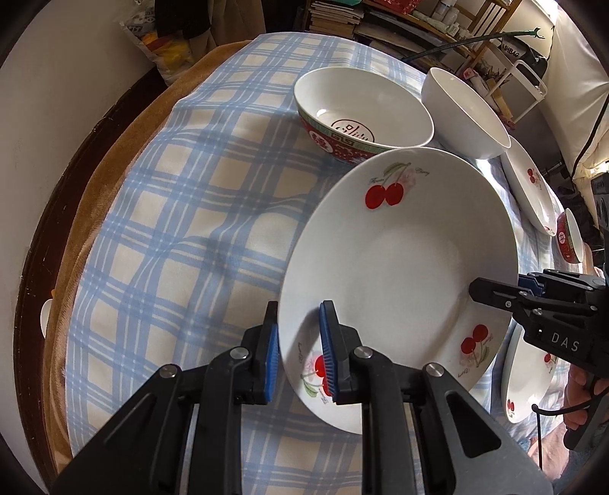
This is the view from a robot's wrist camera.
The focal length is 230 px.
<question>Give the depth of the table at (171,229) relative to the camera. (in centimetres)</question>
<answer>16.2 cm</answer>
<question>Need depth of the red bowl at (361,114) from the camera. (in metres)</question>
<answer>0.197 m</answer>
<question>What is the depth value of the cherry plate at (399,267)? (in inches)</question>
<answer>5.5 in</answer>
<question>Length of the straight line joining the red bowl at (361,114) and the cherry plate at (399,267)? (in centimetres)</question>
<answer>15.3 cm</answer>
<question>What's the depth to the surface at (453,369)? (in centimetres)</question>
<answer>13.3 cm</answer>
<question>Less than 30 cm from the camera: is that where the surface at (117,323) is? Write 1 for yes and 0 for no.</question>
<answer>1</answer>
